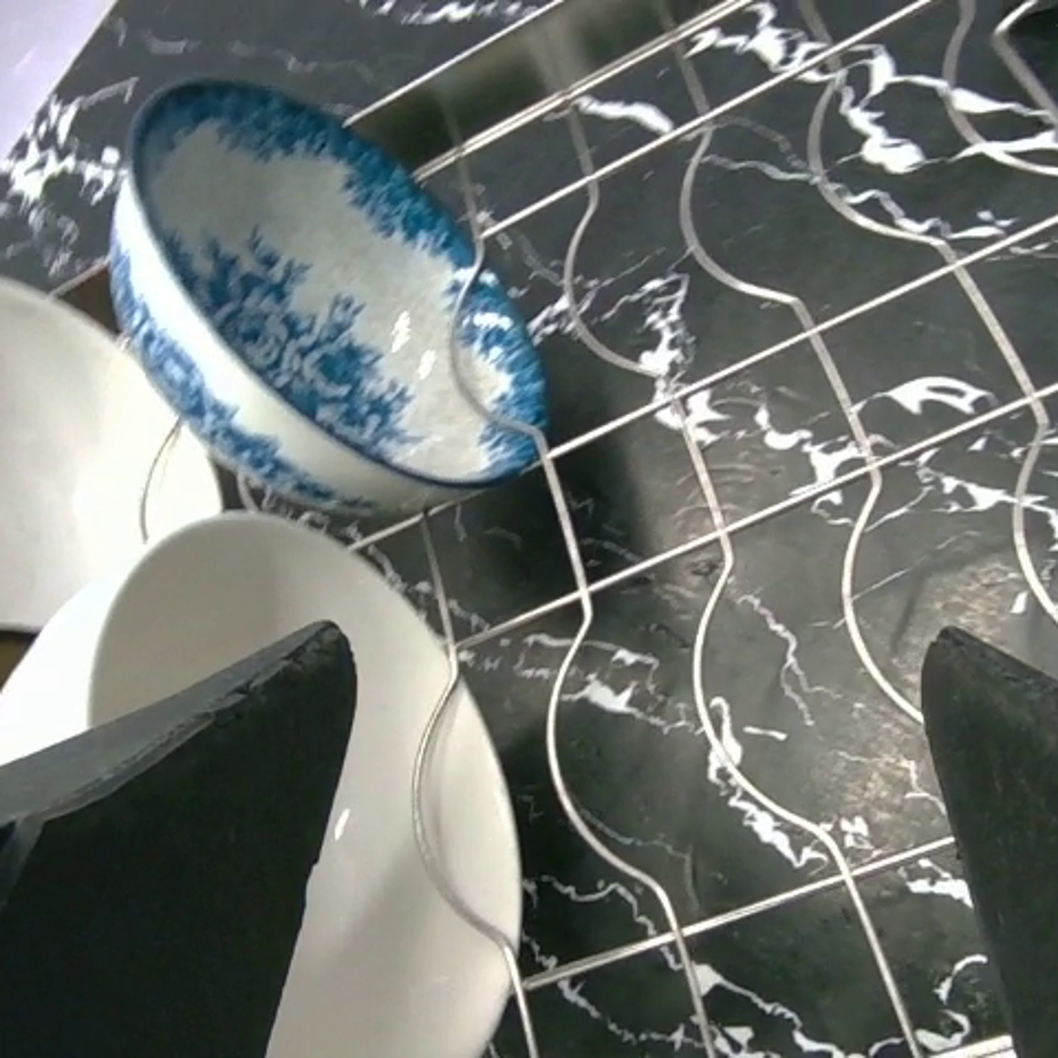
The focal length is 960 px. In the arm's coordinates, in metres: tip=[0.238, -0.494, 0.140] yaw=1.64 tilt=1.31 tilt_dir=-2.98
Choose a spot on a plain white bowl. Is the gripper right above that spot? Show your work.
Plain white bowl: pixel (126, 666)
Going straight down, the gripper lands at: (798, 775)
Gap right in the picture ≈ -0.093 m
Gap up in the picture ≈ 0.003 m
Picture right, in the arm's axes = (cos(yaw), sin(yaw)) = (cos(1.64), sin(1.64)) = (-0.069, 0.998)
Picture up, in the arm's axes = (-sin(yaw), cos(yaw)) = (-0.998, -0.069)
Move = gap right × picture right + gap up × picture up = -0.093 × (-0.069, 0.998) + 0.003 × (-0.998, -0.069) = (0.003, -0.093) m
New position = tip + move = (0.238, -0.494) + (0.003, -0.093) = (0.241, -0.587) m
Distance to move = √(0.003² + (-0.093)²) = 0.093 m
Lined up (within 0.02 m)? 0.093 ≥ 0.02, so no
